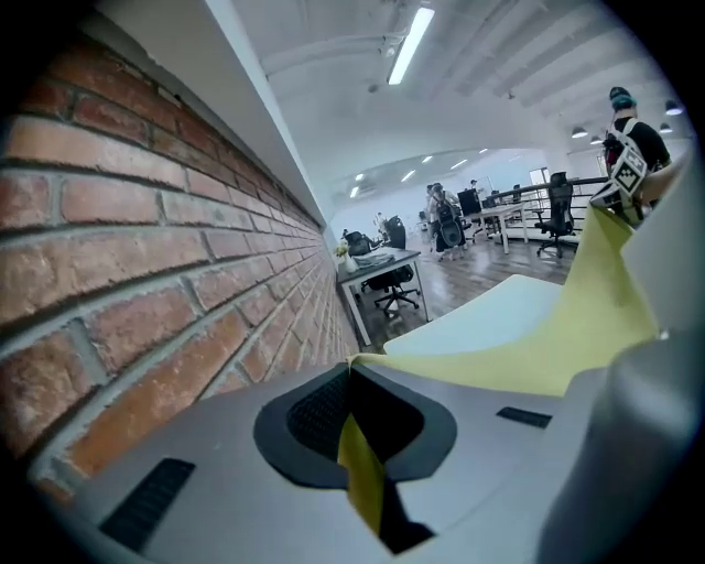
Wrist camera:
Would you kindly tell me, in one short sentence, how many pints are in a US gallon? There are eight pints in a US gallon.
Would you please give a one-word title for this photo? Workspace
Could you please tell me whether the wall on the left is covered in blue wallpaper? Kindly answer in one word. No
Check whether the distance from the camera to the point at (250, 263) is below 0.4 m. yes
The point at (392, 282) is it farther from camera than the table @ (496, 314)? yes
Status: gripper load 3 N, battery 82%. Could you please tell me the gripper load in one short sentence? The gripper load is 3 N.
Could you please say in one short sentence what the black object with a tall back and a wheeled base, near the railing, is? It is an office chair.
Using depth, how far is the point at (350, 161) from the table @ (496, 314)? 3.06 m
